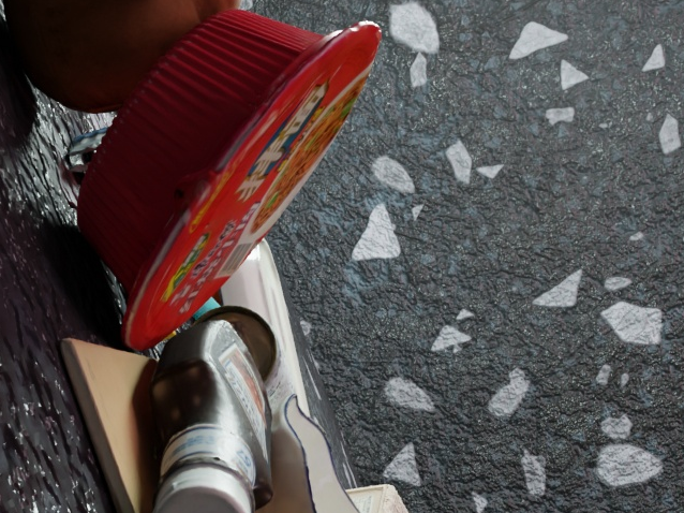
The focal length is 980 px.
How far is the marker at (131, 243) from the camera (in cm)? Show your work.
Edge pixels: (138, 140), (131, 349)
Real size across the line of sight ~ 11.8 cm
Size in the image = sqrt((138 - 131)**2 + (349 - 140)**2) = 209 px
Distance from the camera = focal length * real size / size in the image = 980 * 11.8 / 209 = 55.3 cm
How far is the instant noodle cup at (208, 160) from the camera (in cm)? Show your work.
Edge pixels: (369, 21), (125, 344)
Real size across the line of sight ~ 19.9 cm
Size in the image = sqrt((369 - 125)**2 + (344 - 21)**2) = 405 px
Distance from the camera = focal length * real size / size in the image = 980 * 19.9 / 405 = 48.2 cm
